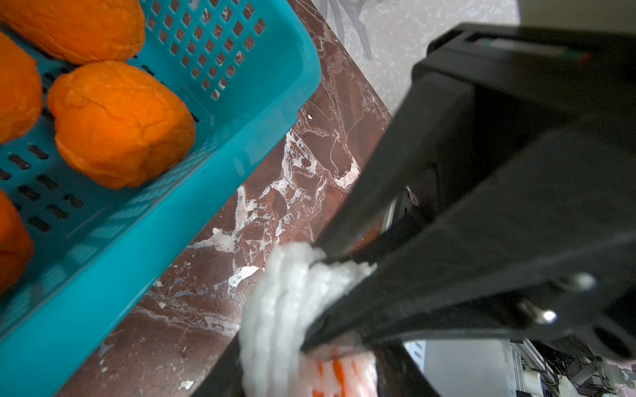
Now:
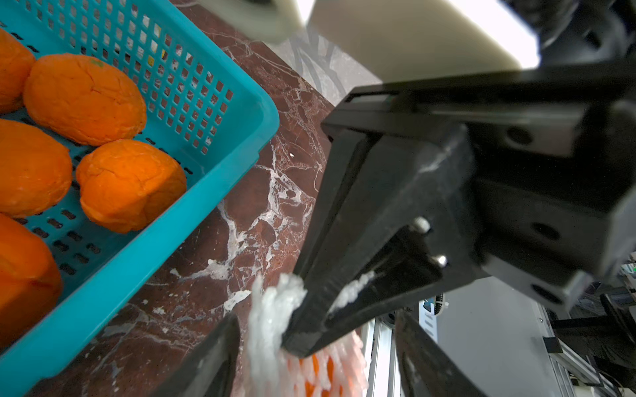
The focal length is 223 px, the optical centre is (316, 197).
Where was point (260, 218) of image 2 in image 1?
[272, 187]
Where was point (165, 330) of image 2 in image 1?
[162, 304]
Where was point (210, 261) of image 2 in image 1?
[215, 230]
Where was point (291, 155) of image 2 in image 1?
[309, 117]
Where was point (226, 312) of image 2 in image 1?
[230, 288]
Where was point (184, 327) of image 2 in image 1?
[184, 302]
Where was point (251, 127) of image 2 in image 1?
[284, 77]
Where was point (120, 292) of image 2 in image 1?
[123, 294]
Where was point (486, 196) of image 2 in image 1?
out of view
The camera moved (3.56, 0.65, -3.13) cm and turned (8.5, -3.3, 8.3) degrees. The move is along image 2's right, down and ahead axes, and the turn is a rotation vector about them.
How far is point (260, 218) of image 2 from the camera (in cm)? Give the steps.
In image 1: (272, 187)
Lens distortion: small
Without the rotation = (272, 187) rotated by (-8.5, 3.3, -8.3) degrees = (286, 226)
Shift in x = 286 - 260 = 26 px
Pixels from centre = 286 - 316 = -30 px
Depth = (focal length * move right - pixels from centre * move ahead) / shift = (223 * 3.56 - (-30) * (-3.13)) / 26 = (793.88 - 93.9) / 26 = 699.98 / 26 = 26.9 cm
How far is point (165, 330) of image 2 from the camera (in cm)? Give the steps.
In image 1: (162, 304)
Lens distortion: small, but non-square pixels can throw off triangulation
Depth: about 17.6 cm
